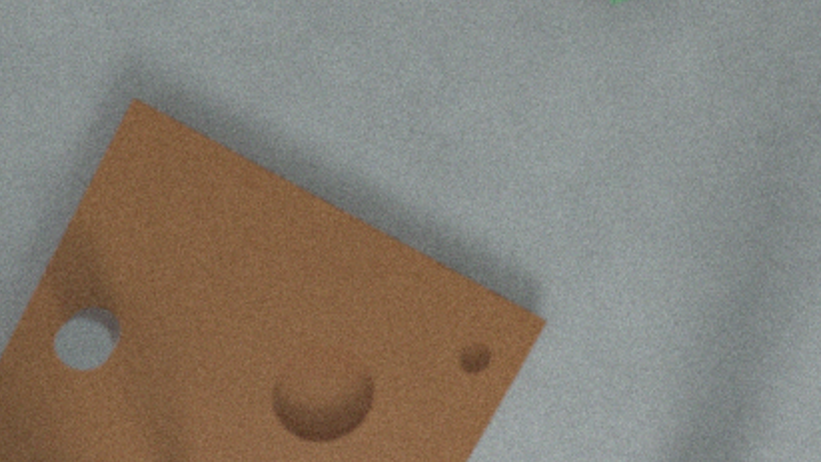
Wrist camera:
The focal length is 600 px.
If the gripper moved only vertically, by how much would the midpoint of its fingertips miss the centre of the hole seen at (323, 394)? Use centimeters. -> 5.8 cm.
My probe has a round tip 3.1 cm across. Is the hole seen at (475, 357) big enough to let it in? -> No.
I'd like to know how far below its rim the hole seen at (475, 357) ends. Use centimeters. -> 0.4 cm.
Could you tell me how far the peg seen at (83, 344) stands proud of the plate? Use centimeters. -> 1.7 cm.
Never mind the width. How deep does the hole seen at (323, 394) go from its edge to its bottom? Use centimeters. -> 0.8 cm.
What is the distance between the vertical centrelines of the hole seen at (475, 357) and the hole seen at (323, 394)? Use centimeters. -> 7.6 cm.
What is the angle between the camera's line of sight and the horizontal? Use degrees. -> 73 deg.
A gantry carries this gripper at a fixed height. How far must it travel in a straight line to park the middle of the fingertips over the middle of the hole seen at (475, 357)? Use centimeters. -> 9.7 cm.
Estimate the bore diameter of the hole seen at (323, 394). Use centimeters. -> 4.9 cm.
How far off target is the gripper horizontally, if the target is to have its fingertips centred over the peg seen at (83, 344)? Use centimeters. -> 9.0 cm.
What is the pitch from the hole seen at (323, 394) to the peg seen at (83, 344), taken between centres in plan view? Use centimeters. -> 10.6 cm.
